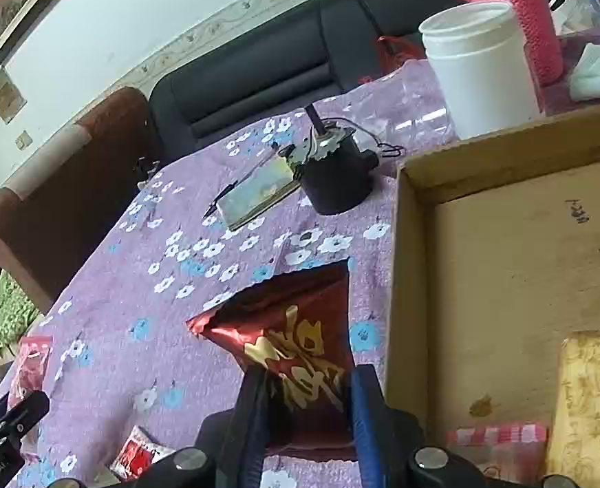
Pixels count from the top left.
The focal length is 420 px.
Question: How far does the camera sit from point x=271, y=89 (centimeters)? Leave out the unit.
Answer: 141.7

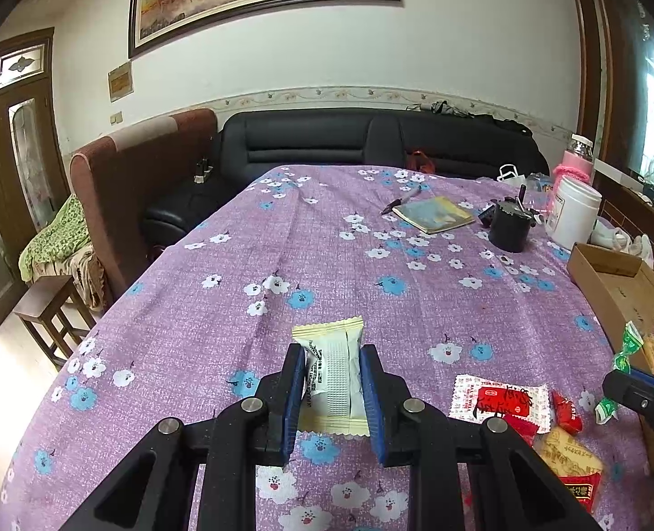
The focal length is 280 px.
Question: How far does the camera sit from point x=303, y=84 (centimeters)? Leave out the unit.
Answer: 136.0

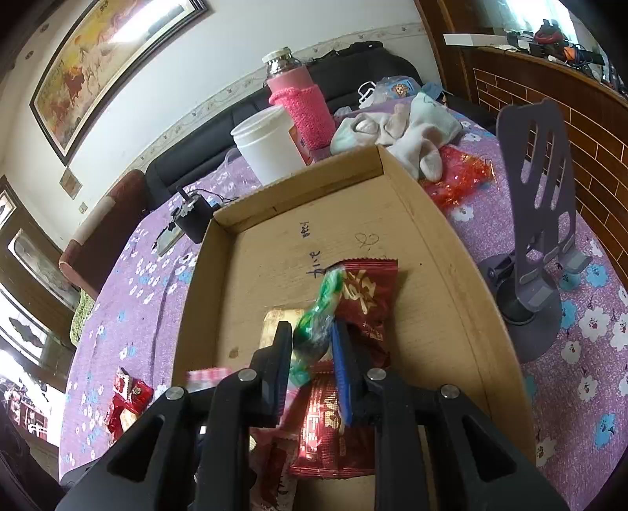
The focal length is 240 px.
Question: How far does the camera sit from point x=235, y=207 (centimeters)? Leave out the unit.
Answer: 25.9

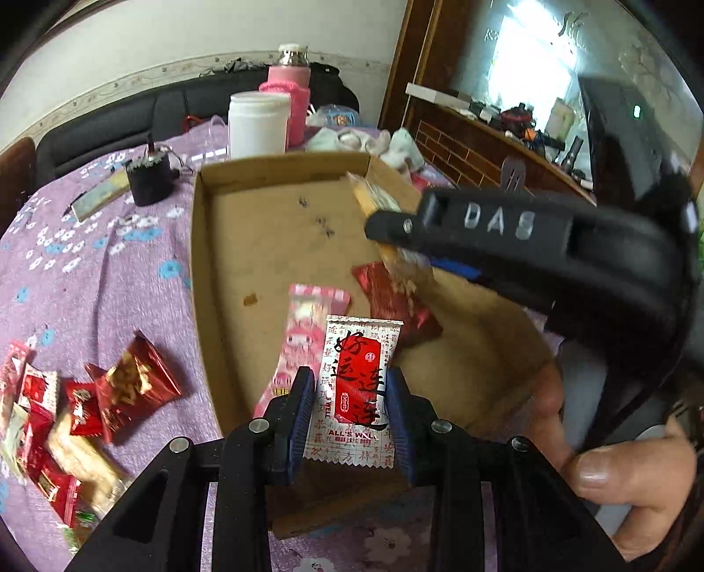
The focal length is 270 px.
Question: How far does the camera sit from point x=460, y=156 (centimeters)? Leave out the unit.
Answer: 86.2

